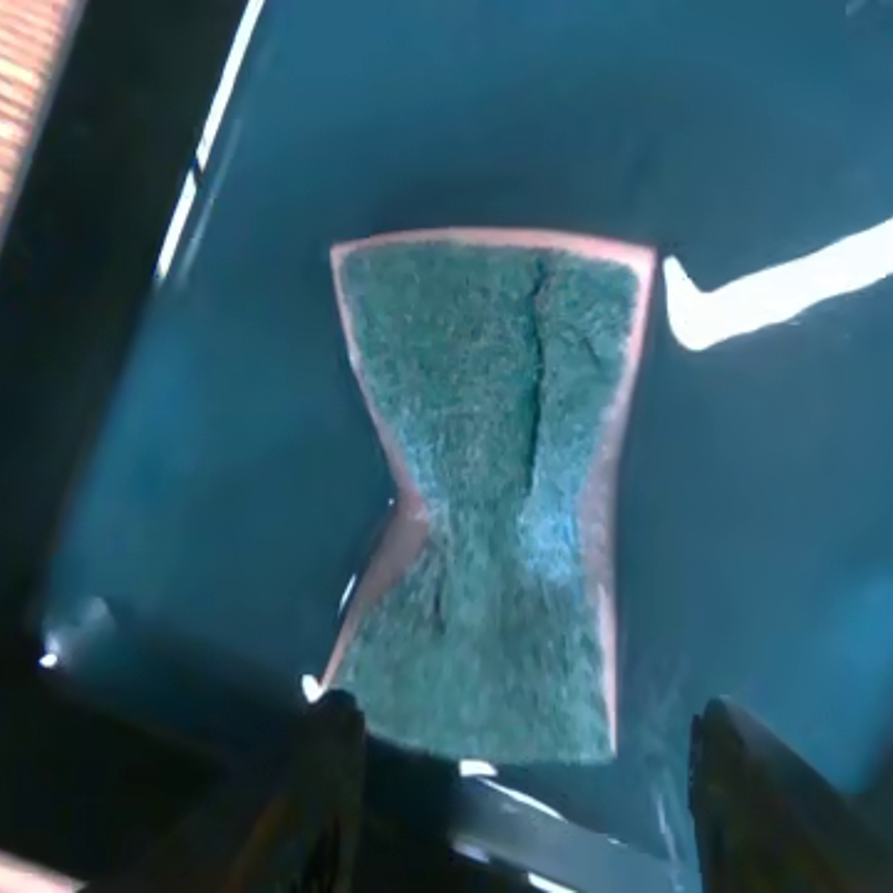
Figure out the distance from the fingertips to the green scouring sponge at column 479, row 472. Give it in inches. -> 1.9 inches
